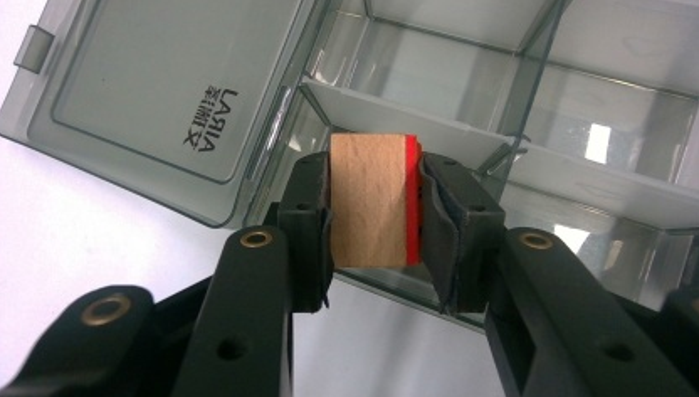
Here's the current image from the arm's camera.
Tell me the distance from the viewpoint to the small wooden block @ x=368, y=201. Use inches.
Depth: 3.5 inches.
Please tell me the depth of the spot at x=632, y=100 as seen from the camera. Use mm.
I'd estimate 130 millimeters.
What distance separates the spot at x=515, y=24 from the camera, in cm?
Approximately 12.3 centimeters.
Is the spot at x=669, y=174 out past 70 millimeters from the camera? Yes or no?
Yes.
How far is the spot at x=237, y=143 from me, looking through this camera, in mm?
It's 136 millimeters away.
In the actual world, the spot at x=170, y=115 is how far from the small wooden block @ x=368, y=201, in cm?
Just about 10.5 centimeters.
